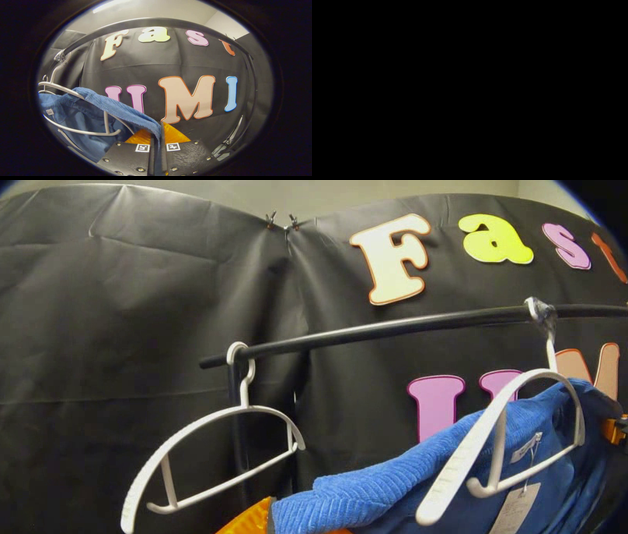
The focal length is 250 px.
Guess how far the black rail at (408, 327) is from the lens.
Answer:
22.1 cm
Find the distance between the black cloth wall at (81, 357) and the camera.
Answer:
24.5 cm
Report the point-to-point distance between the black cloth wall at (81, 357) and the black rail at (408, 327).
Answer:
42.7 cm
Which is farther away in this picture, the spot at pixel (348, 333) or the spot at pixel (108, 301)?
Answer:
The spot at pixel (108, 301)
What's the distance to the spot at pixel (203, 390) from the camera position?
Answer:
41.4 cm
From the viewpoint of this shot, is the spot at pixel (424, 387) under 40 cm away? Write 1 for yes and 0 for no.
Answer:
0
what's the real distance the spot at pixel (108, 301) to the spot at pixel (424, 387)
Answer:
71.5 cm
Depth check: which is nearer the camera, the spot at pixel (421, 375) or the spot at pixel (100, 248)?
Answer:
The spot at pixel (100, 248)
